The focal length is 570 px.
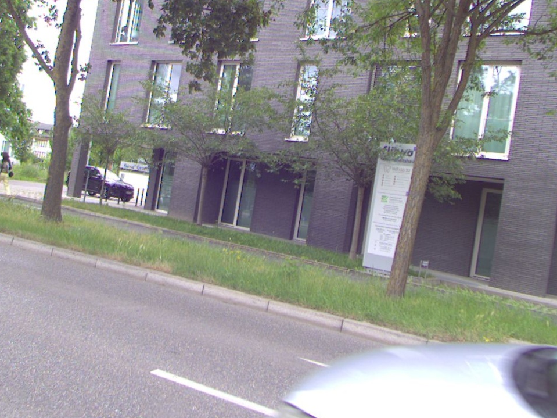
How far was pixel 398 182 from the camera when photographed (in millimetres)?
13897

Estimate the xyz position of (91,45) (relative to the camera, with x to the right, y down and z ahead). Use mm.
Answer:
(-8661, -7265, 25453)

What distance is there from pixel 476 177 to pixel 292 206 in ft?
22.0

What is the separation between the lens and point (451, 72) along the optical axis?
8.73 meters

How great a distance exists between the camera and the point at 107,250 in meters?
9.34

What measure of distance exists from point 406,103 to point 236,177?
10.2 meters

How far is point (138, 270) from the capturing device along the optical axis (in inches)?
330

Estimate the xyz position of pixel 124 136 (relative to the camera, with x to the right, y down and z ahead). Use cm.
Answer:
(-519, -233, 1878)

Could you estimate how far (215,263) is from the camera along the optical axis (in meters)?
9.30

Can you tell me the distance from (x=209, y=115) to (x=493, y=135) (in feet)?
27.3

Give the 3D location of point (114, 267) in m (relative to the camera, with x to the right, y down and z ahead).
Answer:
(-2.53, 0.87, 8.61)

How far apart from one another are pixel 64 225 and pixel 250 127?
7218 millimetres

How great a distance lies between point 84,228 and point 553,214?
12111mm

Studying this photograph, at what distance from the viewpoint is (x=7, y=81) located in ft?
116

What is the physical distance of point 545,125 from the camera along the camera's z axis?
16.3 m

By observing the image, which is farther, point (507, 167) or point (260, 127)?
point (260, 127)

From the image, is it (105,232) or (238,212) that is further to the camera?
(238,212)

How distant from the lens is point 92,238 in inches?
395

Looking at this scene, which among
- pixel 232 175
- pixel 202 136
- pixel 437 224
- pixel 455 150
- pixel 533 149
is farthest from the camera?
pixel 232 175

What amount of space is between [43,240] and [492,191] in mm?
13880

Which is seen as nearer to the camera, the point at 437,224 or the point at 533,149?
the point at 533,149

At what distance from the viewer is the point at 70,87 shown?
1259cm

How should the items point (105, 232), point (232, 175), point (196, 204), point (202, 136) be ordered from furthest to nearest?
point (232, 175) → point (196, 204) → point (202, 136) → point (105, 232)
